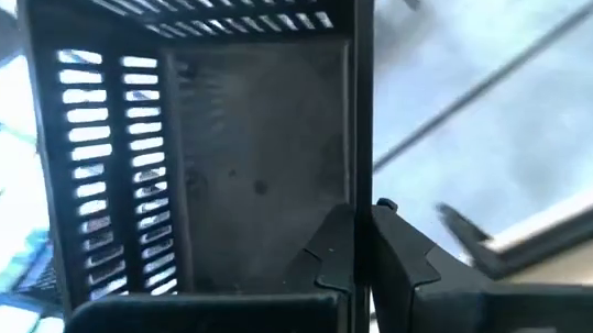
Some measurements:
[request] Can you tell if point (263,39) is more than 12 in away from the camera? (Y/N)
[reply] N
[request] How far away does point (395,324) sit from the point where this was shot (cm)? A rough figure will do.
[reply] 7 cm
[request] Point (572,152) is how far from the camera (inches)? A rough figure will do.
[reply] 46 in
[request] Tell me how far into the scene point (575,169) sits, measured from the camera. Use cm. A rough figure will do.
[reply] 113 cm
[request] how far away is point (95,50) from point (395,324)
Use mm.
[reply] 159 mm
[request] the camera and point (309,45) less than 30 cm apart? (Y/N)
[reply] Y
